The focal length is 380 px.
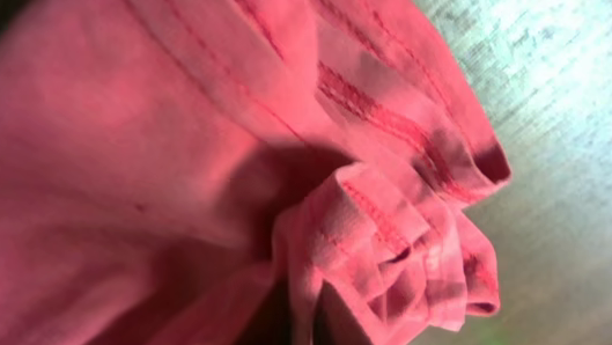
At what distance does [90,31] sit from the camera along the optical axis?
0.224 feet

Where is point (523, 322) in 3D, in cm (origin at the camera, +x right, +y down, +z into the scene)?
(11.3, 7.8, 19.6)

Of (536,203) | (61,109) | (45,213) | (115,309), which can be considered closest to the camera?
(61,109)

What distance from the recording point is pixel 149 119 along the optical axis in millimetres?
84

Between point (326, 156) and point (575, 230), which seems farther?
point (575, 230)

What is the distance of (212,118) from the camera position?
8.6cm

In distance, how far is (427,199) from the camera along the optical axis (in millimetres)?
120

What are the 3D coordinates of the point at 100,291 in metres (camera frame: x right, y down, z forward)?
(-0.066, 0.038, 0.119)

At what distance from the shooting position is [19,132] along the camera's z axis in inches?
3.15

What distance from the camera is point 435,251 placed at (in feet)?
0.437

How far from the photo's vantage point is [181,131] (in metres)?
0.087

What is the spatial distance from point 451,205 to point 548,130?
0.139 ft

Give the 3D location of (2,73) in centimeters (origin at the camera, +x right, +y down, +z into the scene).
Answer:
(-5.9, -1.9, 7.2)

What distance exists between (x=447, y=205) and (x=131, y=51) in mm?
102

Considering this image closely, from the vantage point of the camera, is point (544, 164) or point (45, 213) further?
point (544, 164)

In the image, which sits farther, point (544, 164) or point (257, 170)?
point (544, 164)

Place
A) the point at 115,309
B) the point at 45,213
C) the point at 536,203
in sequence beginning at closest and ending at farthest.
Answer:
the point at 45,213, the point at 115,309, the point at 536,203

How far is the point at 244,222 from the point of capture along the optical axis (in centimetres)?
11.4

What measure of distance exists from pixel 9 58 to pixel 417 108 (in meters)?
0.092

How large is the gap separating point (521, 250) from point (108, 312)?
0.531 feet

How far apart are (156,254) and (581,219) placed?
0.545 ft

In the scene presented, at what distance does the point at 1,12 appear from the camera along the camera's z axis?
78 millimetres

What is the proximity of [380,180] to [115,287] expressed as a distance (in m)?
0.090
